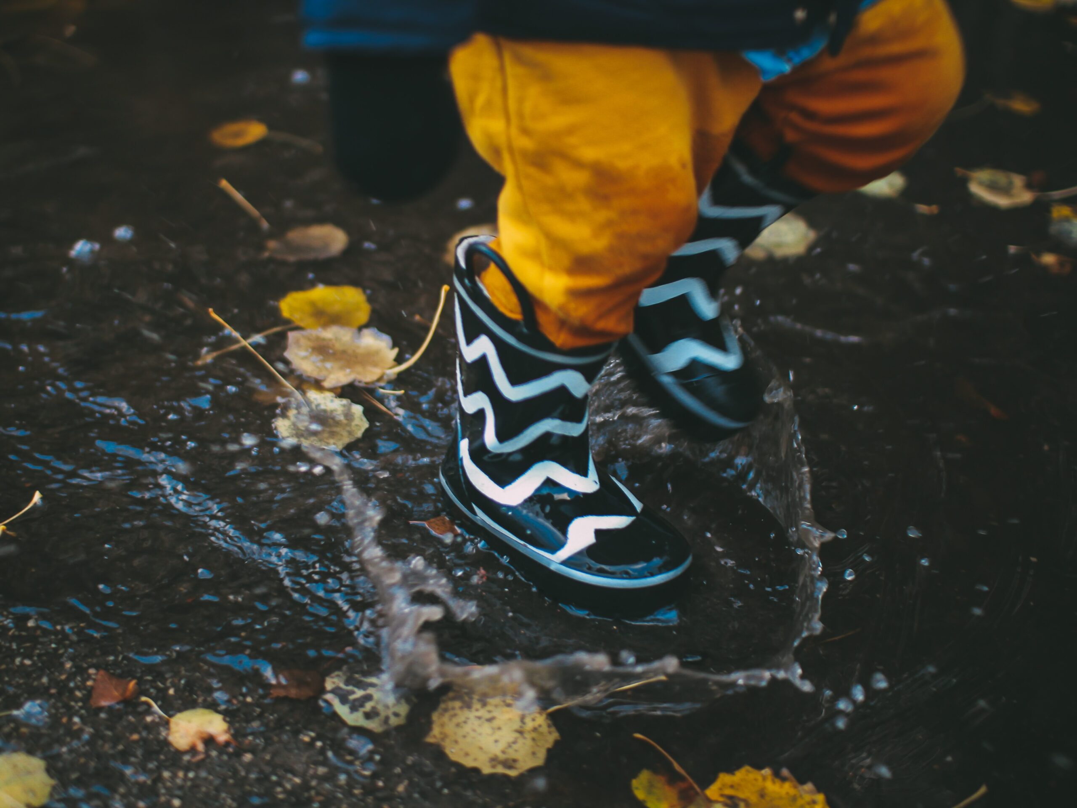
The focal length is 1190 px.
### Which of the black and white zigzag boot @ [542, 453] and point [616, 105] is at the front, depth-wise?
point [616, 105]

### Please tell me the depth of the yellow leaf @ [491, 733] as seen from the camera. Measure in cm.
approx. 62.2 centimetres

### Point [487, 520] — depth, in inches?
approx. 27.6 inches

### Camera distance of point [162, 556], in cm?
approx. 68.8 centimetres

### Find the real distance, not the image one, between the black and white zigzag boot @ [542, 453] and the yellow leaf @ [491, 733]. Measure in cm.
approx. 16.0 centimetres

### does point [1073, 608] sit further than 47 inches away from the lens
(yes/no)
no

